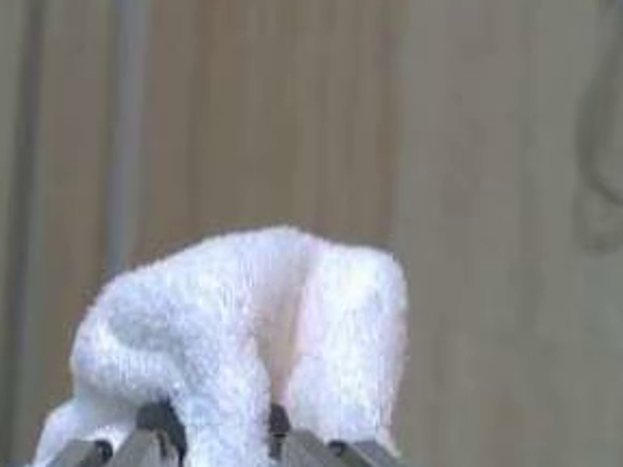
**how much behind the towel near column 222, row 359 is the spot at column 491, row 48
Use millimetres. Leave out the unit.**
1008

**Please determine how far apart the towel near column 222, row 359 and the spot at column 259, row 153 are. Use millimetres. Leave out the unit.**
893

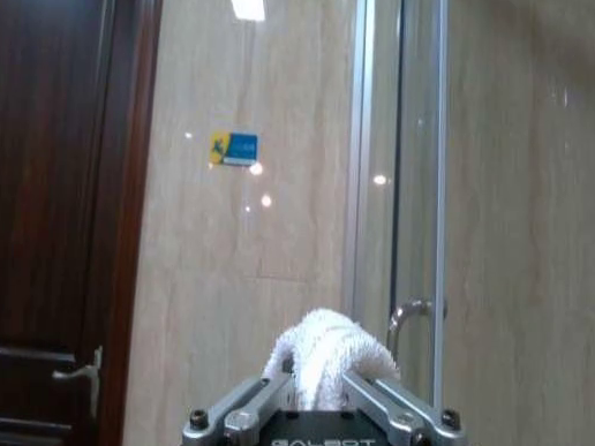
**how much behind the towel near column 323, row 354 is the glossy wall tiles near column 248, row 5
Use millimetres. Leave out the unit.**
837

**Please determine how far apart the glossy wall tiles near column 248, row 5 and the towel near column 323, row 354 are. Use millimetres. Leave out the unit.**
971

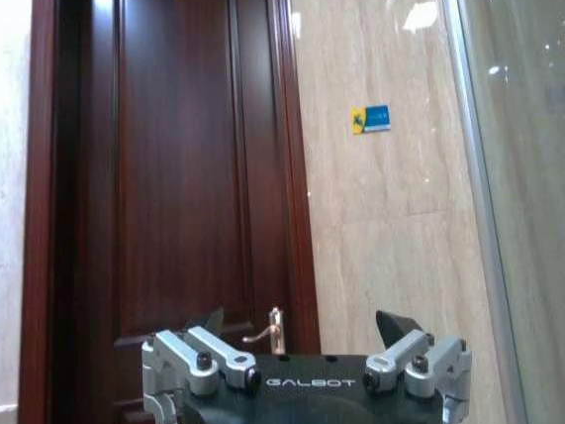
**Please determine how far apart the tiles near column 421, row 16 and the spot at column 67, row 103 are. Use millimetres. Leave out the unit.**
1187

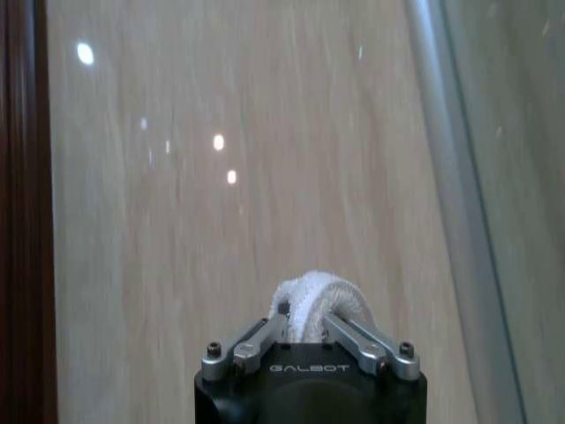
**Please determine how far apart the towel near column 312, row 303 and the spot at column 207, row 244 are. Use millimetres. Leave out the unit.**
213

